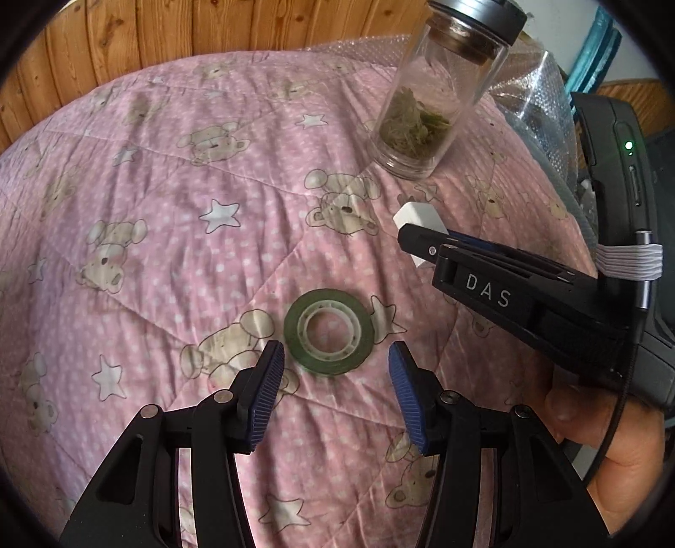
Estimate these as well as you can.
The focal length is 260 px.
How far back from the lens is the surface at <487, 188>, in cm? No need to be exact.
About 24 centimetres
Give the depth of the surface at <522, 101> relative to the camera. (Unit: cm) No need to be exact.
About 38 centimetres
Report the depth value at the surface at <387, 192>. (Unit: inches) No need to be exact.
About 8 inches
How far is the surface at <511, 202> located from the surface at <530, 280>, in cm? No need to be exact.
About 25 centimetres
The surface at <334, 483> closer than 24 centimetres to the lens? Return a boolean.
True
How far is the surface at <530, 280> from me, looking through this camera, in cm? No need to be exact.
About 7 centimetres
